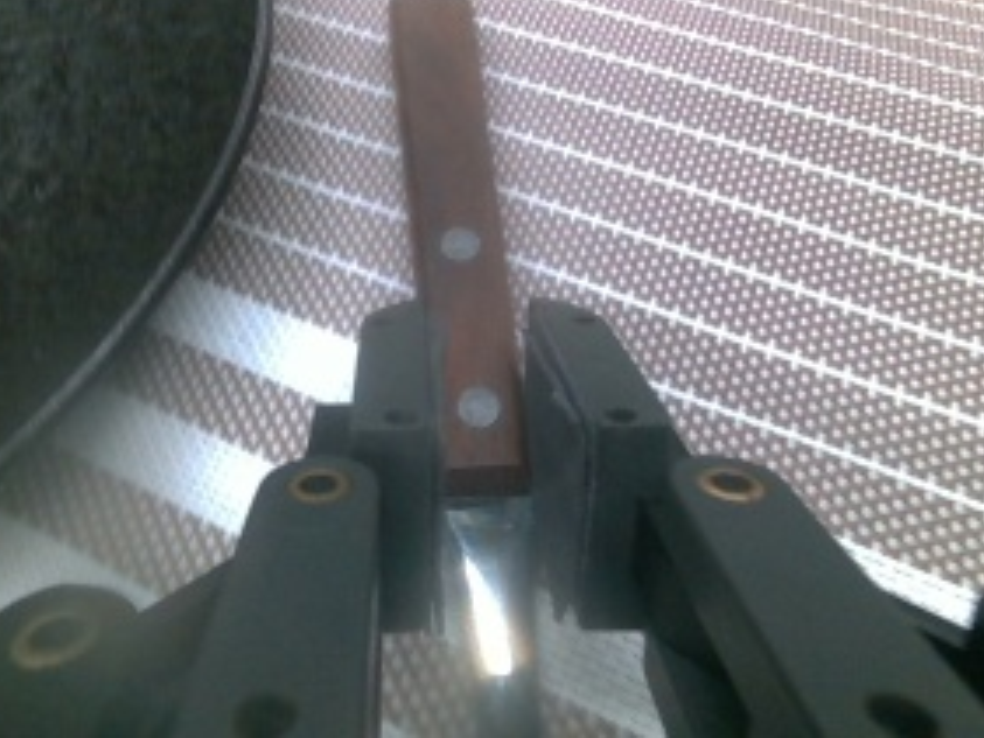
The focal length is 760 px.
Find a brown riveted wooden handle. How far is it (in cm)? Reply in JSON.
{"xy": [432, 22], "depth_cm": 12.1}
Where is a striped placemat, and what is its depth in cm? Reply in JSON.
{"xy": [789, 134], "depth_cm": 13.4}
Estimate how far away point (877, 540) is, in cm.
10.0
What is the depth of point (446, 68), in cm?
11.3
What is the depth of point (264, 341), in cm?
11.9
